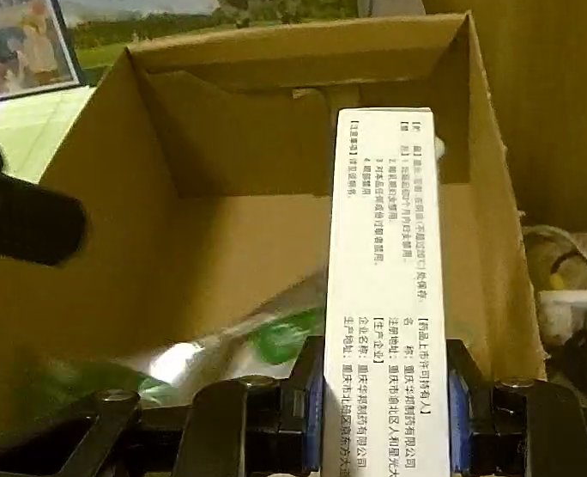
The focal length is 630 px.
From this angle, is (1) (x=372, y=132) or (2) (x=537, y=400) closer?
(2) (x=537, y=400)

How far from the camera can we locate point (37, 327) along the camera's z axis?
27.9 centimetres

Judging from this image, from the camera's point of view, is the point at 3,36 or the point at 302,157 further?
the point at 3,36

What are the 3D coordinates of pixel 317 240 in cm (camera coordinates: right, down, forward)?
(1.6, 0.1, 41.4)

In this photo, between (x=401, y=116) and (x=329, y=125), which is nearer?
(x=401, y=116)

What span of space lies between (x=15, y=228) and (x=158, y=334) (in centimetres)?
25.3

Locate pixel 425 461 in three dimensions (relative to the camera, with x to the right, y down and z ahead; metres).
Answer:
(0.023, 0.040, 0.108)

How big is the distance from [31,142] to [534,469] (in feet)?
1.857

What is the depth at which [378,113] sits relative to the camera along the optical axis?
0.498 ft

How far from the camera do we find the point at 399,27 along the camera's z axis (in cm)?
34.0

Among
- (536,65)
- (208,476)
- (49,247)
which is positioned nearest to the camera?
(208,476)

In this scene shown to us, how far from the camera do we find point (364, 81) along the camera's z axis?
36.6cm

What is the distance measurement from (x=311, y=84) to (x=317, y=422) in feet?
0.970

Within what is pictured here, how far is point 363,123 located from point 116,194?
24.4 centimetres

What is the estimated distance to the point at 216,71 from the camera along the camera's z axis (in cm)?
37.6

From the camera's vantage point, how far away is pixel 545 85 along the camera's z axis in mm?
735

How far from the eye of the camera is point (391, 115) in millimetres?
151

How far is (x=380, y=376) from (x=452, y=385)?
1.4 centimetres

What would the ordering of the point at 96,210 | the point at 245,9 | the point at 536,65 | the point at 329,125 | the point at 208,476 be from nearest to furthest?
the point at 208,476
the point at 96,210
the point at 329,125
the point at 245,9
the point at 536,65

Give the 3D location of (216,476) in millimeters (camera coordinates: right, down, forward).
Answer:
(-10, 28, 73)

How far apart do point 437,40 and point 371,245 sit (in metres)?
0.244

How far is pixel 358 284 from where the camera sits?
129 mm

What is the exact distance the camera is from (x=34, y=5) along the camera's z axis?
53.7cm
